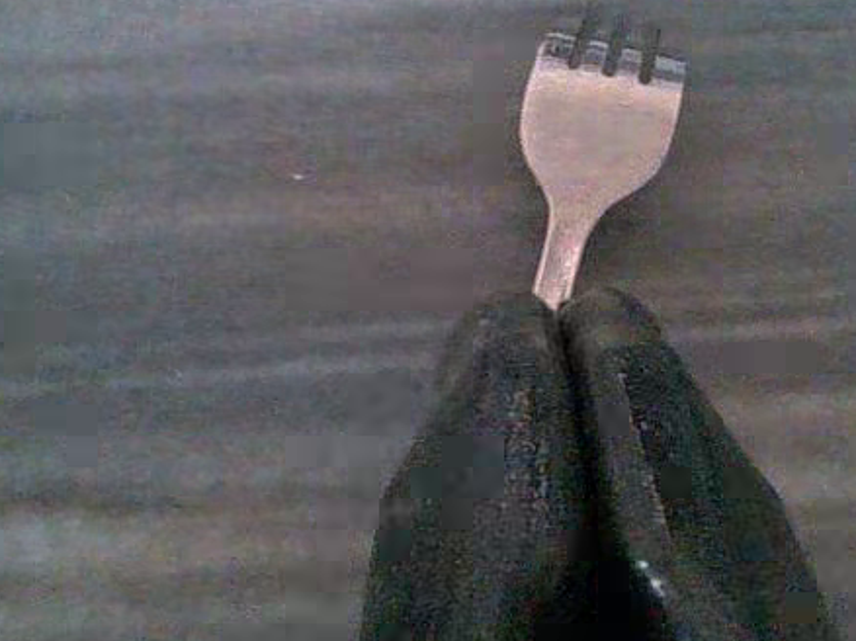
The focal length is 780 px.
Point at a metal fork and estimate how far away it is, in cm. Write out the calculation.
Position in the image: (600, 108)
Endpoints: (521, 141), (648, 181)
Size in pixels = sqrt((648 - 521)^2 + (181 - 141)^2) = 133 px
Actual size ≈ 2.1 cm
Depth = focal length * actual size / size in pixels = 780 * 2.1 / 133 = 12.3 cm
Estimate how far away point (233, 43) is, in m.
0.13
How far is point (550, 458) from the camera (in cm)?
6.5
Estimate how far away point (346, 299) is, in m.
0.11
